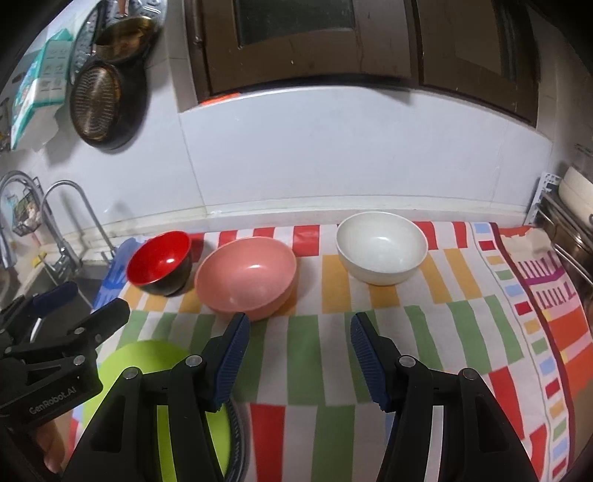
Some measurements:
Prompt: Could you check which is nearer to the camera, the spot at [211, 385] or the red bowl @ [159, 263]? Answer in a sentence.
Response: Depth-wise, of the spot at [211, 385] and the red bowl @ [159, 263], the nearer is the spot at [211, 385].

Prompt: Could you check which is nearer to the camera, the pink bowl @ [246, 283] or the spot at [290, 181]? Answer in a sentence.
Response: Depth-wise, of the pink bowl @ [246, 283] and the spot at [290, 181], the nearer is the pink bowl @ [246, 283].

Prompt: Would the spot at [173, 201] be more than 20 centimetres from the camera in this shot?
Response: yes

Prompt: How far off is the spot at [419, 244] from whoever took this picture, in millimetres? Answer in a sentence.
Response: Looking through the camera, the spot at [419, 244] is about 263 millimetres away.

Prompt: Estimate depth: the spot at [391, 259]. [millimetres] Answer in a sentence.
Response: Measured from the camera, the spot at [391, 259] is 292 millimetres away.

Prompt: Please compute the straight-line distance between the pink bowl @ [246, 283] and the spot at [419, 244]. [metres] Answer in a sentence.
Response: Measured in 3D, the distance from the pink bowl @ [246, 283] to the spot at [419, 244] is 0.225 metres.

